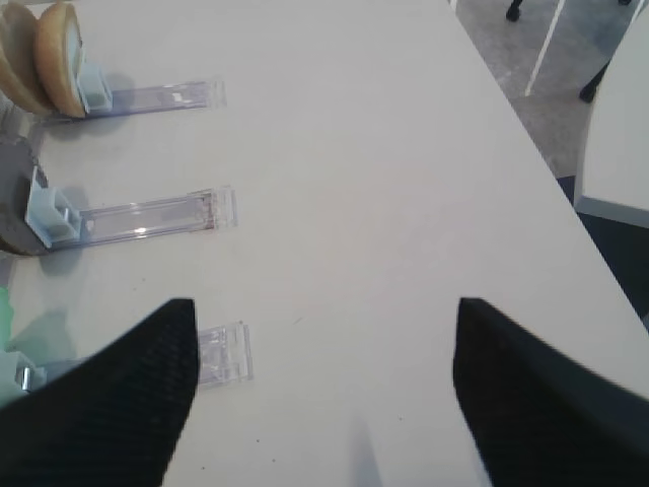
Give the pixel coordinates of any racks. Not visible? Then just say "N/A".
(153,215)
